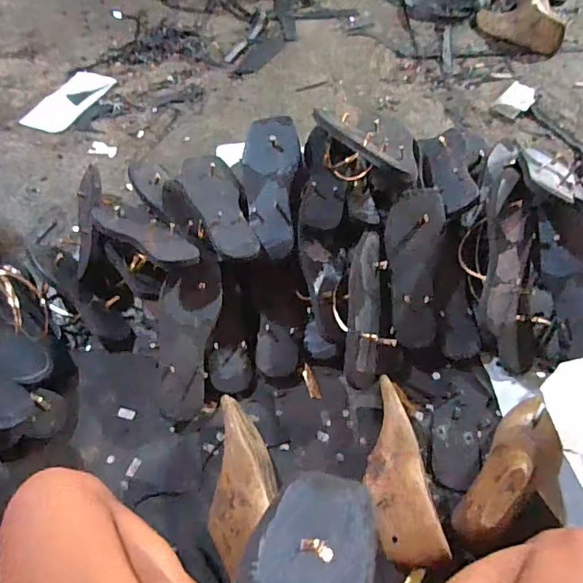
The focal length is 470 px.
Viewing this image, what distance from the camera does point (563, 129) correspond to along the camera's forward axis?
1.094m

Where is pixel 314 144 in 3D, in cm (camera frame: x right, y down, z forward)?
(4.0, -25.5, 82.1)

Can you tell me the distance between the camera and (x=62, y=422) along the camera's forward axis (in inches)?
25.21

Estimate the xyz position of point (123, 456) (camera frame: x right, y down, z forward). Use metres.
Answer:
(-0.234, 0.229, 0.638)

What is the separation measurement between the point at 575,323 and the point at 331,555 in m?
0.538

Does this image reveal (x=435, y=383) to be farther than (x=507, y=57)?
No

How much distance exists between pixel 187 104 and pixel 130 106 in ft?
0.449

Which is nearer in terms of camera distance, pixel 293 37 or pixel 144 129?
pixel 144 129

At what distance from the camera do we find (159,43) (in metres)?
1.262

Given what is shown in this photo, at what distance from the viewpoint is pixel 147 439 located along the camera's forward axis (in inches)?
26.20

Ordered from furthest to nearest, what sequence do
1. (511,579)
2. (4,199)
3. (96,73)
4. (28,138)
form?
(96,73), (28,138), (4,199), (511,579)

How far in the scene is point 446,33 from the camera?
132.4 centimetres

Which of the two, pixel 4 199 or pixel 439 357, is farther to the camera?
pixel 4 199

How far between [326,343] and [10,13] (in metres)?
1.384

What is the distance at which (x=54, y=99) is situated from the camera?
3.737ft

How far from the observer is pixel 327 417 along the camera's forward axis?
2.215 ft

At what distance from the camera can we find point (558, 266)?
28.07 inches

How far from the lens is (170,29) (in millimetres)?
1278

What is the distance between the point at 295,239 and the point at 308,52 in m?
0.738

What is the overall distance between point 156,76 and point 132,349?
2.604 feet

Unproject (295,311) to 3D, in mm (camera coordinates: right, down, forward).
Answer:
(6, 33, 772)

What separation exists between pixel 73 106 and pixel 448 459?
1108 millimetres

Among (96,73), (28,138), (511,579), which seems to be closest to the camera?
(511,579)
